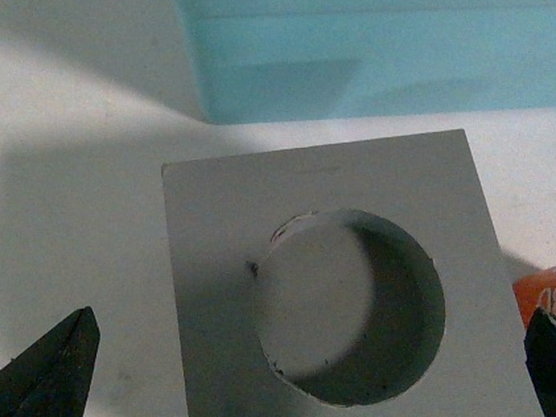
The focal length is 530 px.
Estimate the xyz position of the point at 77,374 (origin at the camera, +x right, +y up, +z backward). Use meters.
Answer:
(-0.035, -0.028, -0.089)

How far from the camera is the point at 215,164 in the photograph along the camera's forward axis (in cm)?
14.3

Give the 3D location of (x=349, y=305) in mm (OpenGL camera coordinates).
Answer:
(20, -27, -149)

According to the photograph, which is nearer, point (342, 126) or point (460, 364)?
point (460, 364)

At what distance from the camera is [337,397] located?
13.7 centimetres

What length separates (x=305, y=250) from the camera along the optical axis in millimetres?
151

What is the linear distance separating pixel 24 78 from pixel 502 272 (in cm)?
21.1

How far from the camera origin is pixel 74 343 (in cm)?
8.8

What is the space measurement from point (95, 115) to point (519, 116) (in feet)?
0.644

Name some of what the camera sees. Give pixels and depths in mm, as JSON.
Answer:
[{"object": "gray cube", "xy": [226, 223], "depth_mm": 138}]

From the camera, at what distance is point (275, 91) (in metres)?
0.203

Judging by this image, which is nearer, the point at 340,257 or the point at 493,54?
the point at 340,257

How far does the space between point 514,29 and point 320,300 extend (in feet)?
0.354

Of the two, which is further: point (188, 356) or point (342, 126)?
point (342, 126)

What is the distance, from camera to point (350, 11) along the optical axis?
15.1 cm

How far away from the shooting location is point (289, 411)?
0.125 meters

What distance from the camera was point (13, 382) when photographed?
0.248 ft

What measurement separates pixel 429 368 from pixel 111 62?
0.625 feet
